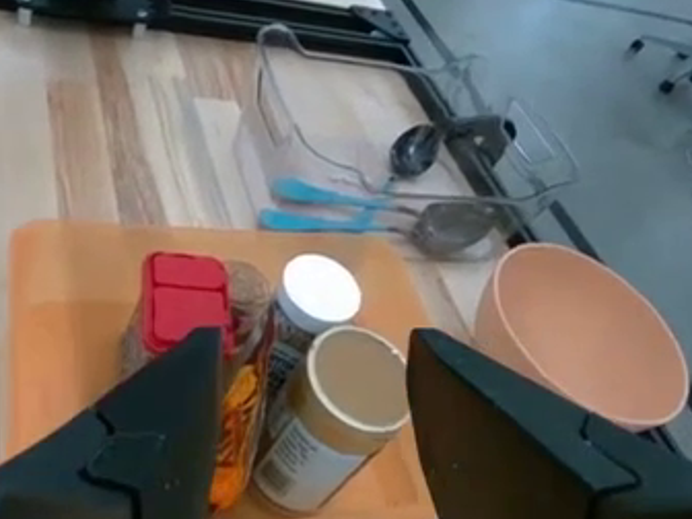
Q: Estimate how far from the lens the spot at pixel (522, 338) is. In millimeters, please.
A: 544mm
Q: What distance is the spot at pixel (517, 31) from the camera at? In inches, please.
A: 139.6in
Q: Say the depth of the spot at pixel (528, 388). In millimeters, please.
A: 87mm
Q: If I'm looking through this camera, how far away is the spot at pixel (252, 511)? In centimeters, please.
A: 37.5cm
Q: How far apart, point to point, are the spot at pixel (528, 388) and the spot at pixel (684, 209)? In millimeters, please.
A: 3115mm
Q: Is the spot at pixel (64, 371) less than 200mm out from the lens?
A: no
